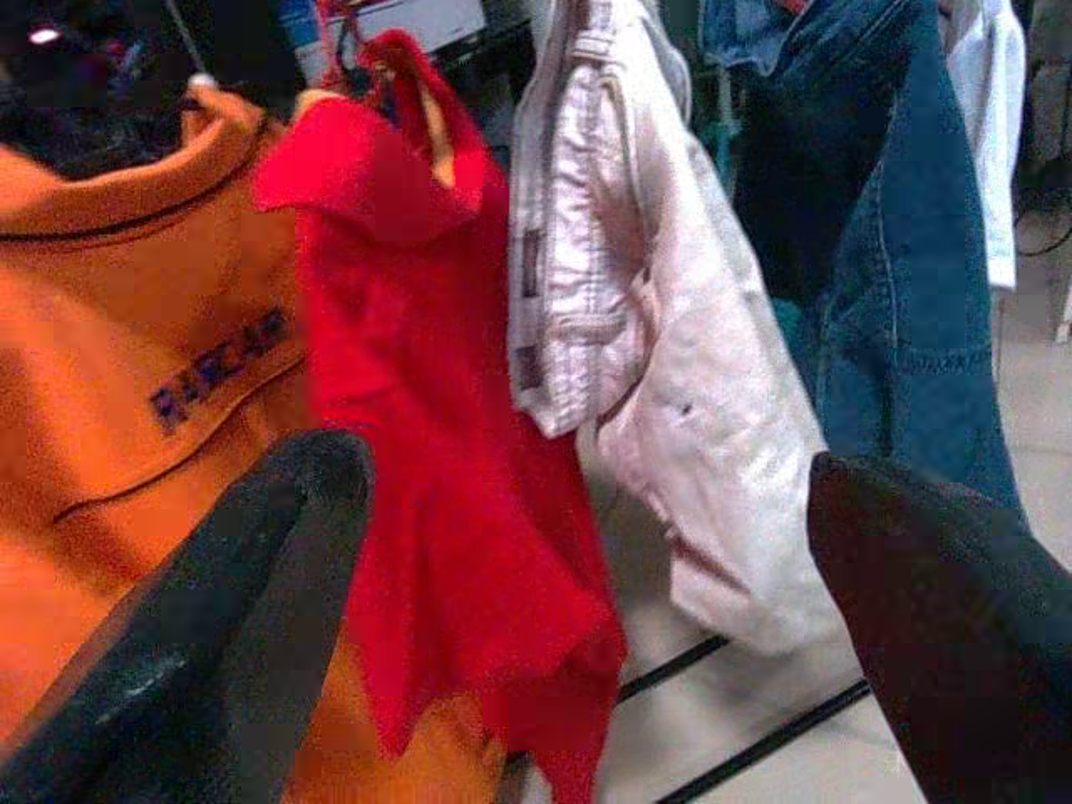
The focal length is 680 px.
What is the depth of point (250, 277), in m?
0.396
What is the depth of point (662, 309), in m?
0.356
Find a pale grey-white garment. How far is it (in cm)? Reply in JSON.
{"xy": [645, 334], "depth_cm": 38.9}
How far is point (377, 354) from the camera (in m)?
0.346
